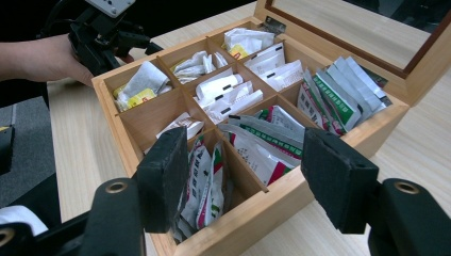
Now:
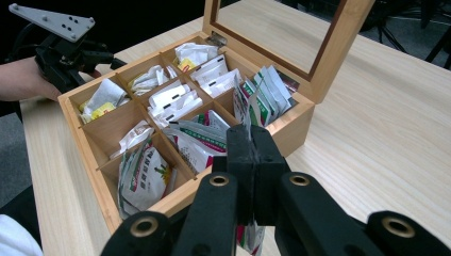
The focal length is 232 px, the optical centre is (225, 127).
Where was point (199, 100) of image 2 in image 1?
[259, 93]
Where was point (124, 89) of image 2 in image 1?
[167, 74]
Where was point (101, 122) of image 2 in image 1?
[140, 110]
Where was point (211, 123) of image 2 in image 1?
[273, 121]
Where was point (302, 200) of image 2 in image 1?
on the gripper
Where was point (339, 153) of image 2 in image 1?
[422, 169]
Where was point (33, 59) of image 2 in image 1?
[66, 36]
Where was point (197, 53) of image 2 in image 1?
[250, 40]
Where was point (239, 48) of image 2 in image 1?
[303, 36]
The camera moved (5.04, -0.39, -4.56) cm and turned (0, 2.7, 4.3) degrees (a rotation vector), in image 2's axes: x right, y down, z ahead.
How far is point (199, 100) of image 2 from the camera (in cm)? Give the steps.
In image 1: (259, 93)
Lens distortion: small
With the camera's turn undone = (259, 93) rotated by (0, -2.7, -4.3) degrees = (245, 91)
Parallax in x = 245 - 199 = 46 px
Pixels from centre = 245 - 225 = 20 px
Depth = (focal length × move right - pixels from centre × move ahead) / parallax = (232 × 5.04 - 20 × (-4.56)) / 46 = (1169.28 - (-91.2)) / 46 = 1260.48 / 46 = 27.4 cm
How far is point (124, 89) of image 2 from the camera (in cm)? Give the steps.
In image 1: (167, 74)
Lens distortion: small
With the camera's turn undone = (167, 74) rotated by (0, -2.7, -4.3) degrees = (151, 78)
Parallax in x = 151 - 124 = 27 px
Pixels from centre = 151 - 225 = -74 px
Depth = (focal length × move right - pixels from centre × move ahead) / parallax = (232 × 5.04 - (-74) × (-4.56)) / 27 = (1169.28 - 337.44) / 27 = 831.84 / 27 = 30.8 cm
